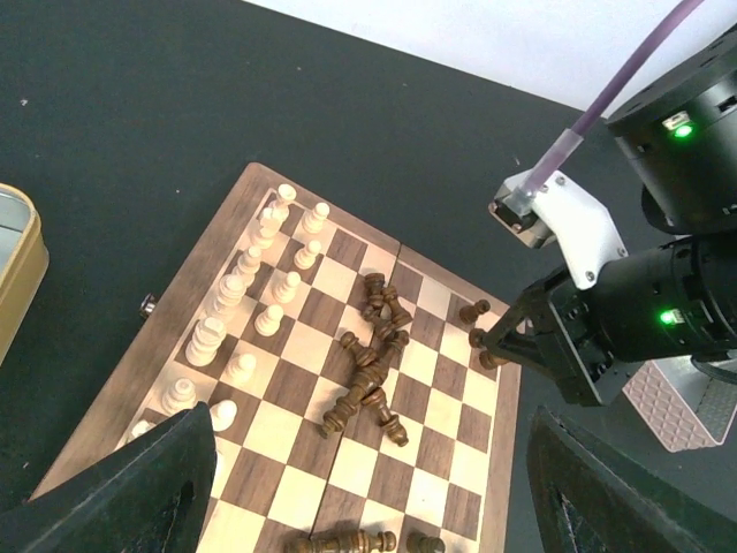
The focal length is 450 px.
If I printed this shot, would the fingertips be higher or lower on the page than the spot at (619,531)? Higher.
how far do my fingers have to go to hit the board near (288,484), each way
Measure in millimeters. Left: 52 mm, down: 158 mm and forward: 119 mm.
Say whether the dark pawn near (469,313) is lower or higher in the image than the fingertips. Higher.
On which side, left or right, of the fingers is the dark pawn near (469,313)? Right.
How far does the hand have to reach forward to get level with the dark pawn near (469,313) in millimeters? Roughly 264 mm.
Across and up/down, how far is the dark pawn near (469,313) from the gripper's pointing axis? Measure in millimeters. Right: 80 mm and down: 121 mm.
